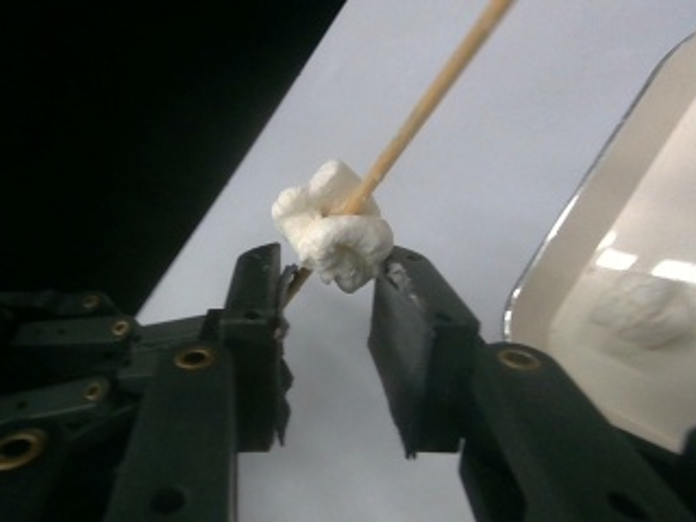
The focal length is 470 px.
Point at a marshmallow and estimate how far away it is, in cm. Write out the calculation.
Location: (342, 244)
Edges: (307, 186), (368, 278)
Span in pixels = √((368 - 307)² + (278 - 186)²) = 110 px
True span ≈ 2.4 cm
Depth = focal length · true span / span in pixels = 470 · 2.4 / 110 = 10.3 cm
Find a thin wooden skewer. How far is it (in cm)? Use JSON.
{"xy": [362, 199], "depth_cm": 9.8}
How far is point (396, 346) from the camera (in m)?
0.090
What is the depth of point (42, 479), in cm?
5.3
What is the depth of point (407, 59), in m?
0.325
